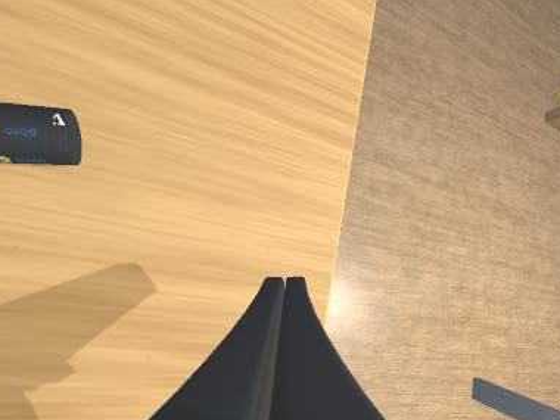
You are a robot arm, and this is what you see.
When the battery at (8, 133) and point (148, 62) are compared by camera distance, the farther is point (148, 62).
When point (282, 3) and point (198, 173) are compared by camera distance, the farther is point (282, 3).
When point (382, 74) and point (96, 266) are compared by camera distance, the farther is point (382, 74).
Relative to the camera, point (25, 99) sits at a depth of fourteen centimetres.
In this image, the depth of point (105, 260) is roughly fourteen centimetres.
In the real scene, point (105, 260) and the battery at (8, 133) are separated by five centimetres, point to point.
